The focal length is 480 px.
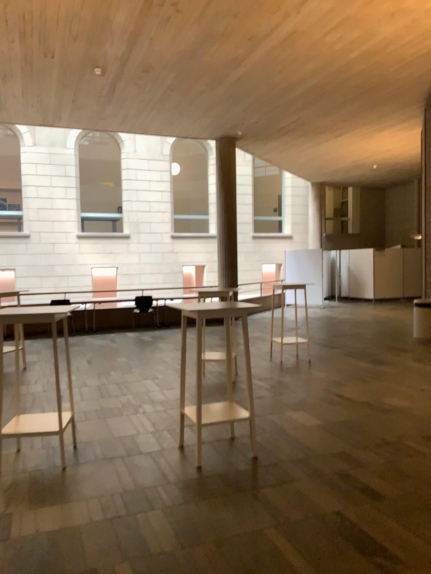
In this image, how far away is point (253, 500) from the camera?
118 inches

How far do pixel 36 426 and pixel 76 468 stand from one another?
0.46m

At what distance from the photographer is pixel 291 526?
2.69 meters

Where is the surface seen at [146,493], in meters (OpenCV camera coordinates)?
(-0.46, 1.36, 3.12)

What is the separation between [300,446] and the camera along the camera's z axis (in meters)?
3.88

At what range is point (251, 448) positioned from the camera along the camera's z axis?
3.81 metres

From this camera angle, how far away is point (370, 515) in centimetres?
281

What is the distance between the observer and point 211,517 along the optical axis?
2.80 meters

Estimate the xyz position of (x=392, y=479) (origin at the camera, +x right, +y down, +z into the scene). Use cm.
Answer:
(121, 134, 329)

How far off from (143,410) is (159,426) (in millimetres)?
490

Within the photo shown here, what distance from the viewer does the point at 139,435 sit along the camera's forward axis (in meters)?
4.18

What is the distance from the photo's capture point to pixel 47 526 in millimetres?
2736

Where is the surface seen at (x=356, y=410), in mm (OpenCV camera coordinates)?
(1394, 1242, 4734)

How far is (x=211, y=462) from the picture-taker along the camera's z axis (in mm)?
3580
